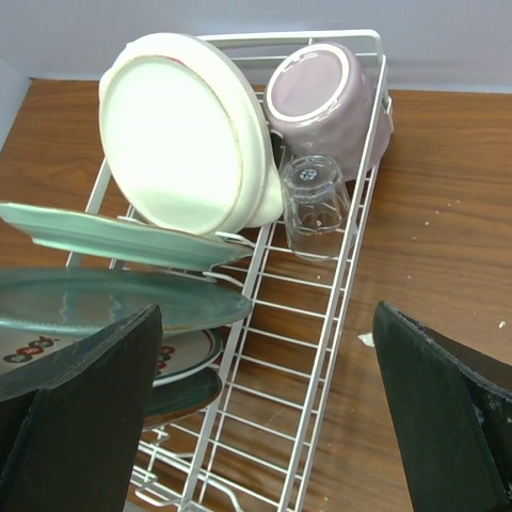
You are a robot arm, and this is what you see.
Horizontally in the image, the pale plate @ <65, 229> is, relative to the dish rack @ <238, 456>, to the left.
Left/right direction to push the white plate @ <184, 132> to the pale plate @ <65, 229>: left.
In distance from the camera, the dish rack @ <238, 456> compared with the pale plate @ <65, 229> is farther.
For the pale plate @ <65, 229> versus the white plate @ <184, 132> in the camera frame, the vertical direction is down.
In this shot, the vertical image direction of the white plate @ <184, 132> with respect to the dish rack @ <238, 456> is up.
